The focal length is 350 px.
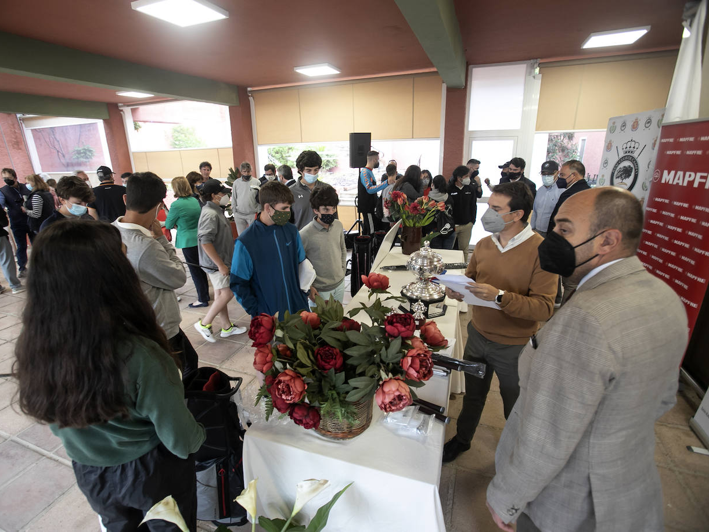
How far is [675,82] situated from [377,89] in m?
4.93

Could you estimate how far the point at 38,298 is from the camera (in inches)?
33.6

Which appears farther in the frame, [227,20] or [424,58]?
[424,58]

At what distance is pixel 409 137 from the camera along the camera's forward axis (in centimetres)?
709

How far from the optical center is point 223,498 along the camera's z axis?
5.13 ft

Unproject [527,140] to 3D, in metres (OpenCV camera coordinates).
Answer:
(3.05, -2.23, 6.36)

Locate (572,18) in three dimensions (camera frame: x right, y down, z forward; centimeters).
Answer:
(239, -273, 397)

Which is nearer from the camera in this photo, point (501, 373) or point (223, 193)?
point (501, 373)

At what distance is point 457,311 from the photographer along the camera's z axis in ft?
7.37

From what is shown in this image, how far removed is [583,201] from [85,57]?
6.30 m

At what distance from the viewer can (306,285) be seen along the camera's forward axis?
2.38m

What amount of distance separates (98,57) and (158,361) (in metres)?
5.94

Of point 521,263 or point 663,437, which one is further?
point 663,437

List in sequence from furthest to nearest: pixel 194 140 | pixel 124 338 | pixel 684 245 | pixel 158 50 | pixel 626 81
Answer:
pixel 194 140 → pixel 626 81 → pixel 158 50 → pixel 684 245 → pixel 124 338

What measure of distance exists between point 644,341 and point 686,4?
468cm

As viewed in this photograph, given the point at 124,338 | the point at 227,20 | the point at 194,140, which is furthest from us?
the point at 194,140

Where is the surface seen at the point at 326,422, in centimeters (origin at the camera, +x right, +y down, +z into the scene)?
(-10, 52, 117)

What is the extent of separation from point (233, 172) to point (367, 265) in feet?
10.9

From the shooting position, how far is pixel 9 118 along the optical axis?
991cm

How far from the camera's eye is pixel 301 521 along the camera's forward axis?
113 cm

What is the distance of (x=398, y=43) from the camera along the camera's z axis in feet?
15.5

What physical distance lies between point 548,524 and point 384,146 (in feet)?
23.3

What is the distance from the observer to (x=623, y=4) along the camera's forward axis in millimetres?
3604
